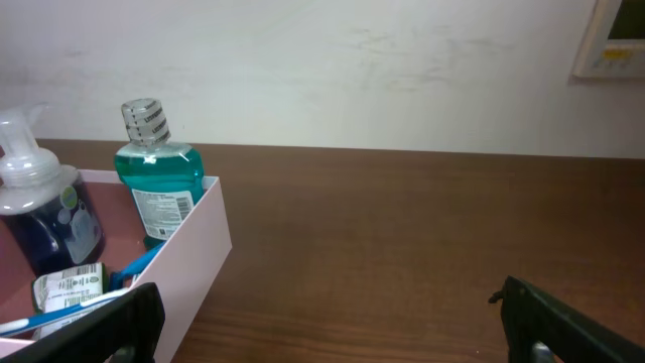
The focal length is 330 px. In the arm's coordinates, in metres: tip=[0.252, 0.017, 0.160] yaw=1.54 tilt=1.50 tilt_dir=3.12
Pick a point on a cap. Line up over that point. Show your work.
Cap: at (144, 117)
Where the gripper would land: below the picture
Error right in the picture ~ -0.146 m
Error up in the picture ~ 0.191 m
Picture right, in the arm's axes = (cos(yaw), sin(yaw)) = (cos(1.54), sin(1.54)) = (0.031, 1.000)
Picture up, in the arm's axes = (-sin(yaw), cos(yaw)) = (-1.000, 0.031)
Move = error right * picture right + error up * picture up = -0.146 * (0.031, 1.000) + 0.191 * (-1.000, 0.031) = (-0.196, -0.140) m
Target = tip + move = (0.252, 0.017) + (-0.196, -0.140) = (0.056, -0.123) m
Length of the move = sqrt((-0.196)**2 + (-0.140)**2) = 0.241 m
Lined up to begin with (within 0.02 m)? 0.241 >= 0.02, so no
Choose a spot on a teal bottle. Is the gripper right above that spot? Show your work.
Teal bottle: at (157, 164)
Where the gripper would land: below the picture
Error right in the picture ~ -0.142 m
Error up in the picture ~ 0.184 m
Picture right, in the arm's axes = (cos(yaw), sin(yaw)) = (cos(1.54), sin(1.54)) = (0.031, 1.000)
Picture up, in the arm's axes = (-sin(yaw), cos(yaw)) = (-1.000, 0.031)
Move = error right * picture right + error up * picture up = -0.142 * (0.031, 1.000) + 0.184 * (-1.000, 0.031) = (-0.188, -0.136) m
Target = tip + move = (0.252, 0.017) + (-0.188, -0.136) = (0.064, -0.119) m
Length of the move = sqrt((-0.188)**2 + (-0.136)**2) = 0.232 m
Lined up (within 0.02 m)? 0.232 >= 0.02, so no
